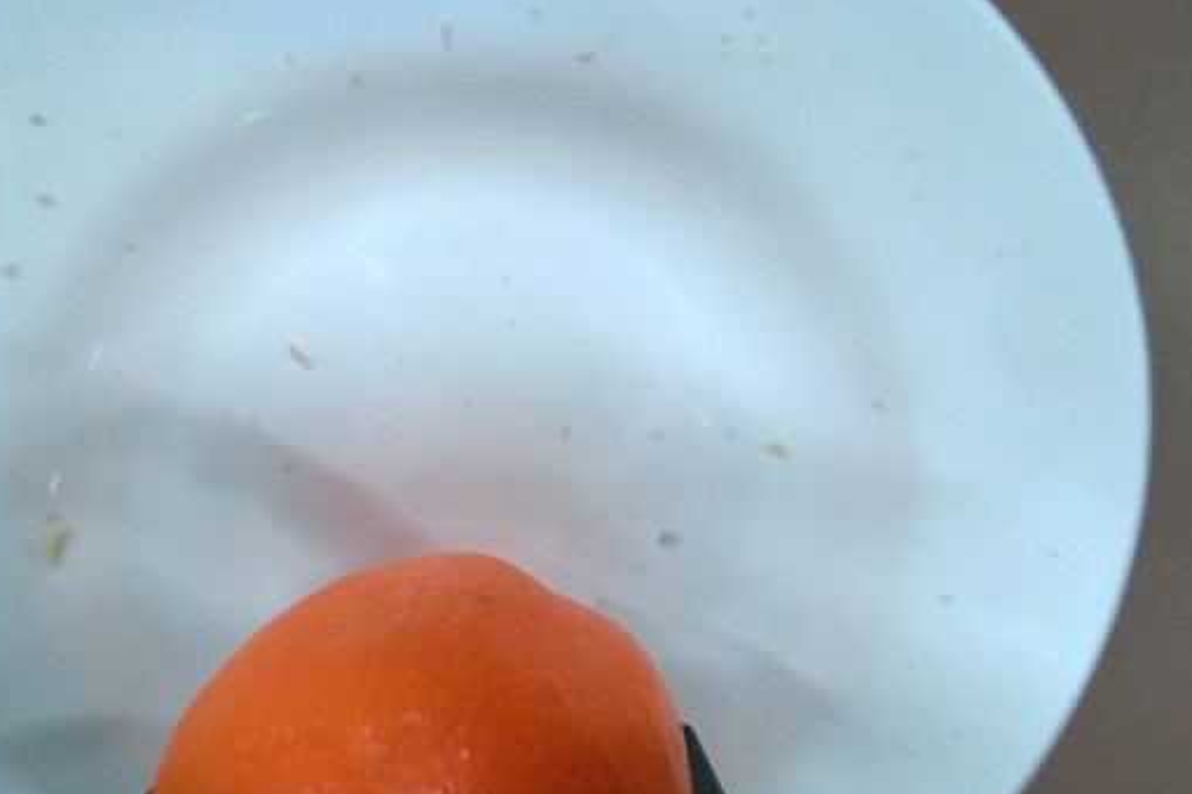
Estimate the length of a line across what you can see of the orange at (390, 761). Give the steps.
True size: about 6.7 cm
Edges: (162, 761), (684, 761)
Apparent size = 684 - 162 = 522 px
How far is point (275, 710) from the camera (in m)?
0.108
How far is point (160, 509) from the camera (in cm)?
16.1
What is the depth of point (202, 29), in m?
0.125
